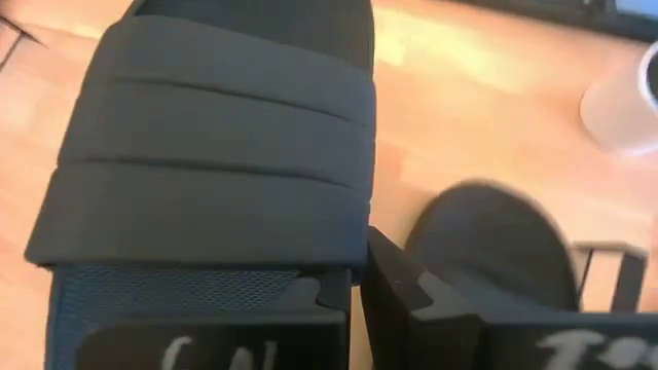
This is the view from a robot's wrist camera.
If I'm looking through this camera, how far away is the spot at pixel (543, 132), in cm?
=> 36.9
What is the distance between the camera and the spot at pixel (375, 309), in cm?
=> 8.5
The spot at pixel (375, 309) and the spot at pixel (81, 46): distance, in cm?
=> 48.8
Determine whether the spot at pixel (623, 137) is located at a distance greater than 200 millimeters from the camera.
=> Yes
